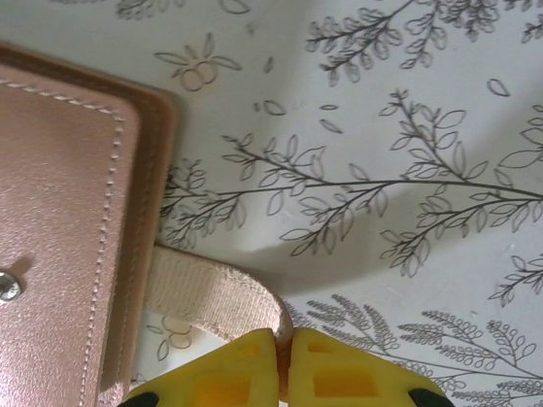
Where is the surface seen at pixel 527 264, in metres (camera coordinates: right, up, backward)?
(0.067, -0.016, -0.097)

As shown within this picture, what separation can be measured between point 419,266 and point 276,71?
6.2 centimetres

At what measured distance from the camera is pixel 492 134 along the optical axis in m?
0.086

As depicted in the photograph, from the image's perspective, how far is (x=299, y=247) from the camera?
4.00 inches

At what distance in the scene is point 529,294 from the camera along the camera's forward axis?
10.0 centimetres

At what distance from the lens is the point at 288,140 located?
9.2 centimetres

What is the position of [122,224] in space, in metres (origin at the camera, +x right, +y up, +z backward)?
(-0.035, -0.005, -0.091)

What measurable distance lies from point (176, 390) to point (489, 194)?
82 mm

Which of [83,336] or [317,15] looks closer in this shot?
[317,15]

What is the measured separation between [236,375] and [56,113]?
0.218ft

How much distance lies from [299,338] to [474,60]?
72 millimetres

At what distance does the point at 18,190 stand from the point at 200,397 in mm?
64

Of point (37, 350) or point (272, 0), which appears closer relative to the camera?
point (272, 0)

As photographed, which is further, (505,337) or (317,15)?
(505,337)

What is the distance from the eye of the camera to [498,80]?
8.2cm

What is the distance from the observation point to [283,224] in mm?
100

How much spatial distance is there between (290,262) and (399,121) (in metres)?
0.046

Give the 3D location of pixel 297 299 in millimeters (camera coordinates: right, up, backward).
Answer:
(7, -27, -107)

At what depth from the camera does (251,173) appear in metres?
0.096

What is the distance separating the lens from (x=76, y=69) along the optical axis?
0.299ft

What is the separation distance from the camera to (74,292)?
98 millimetres
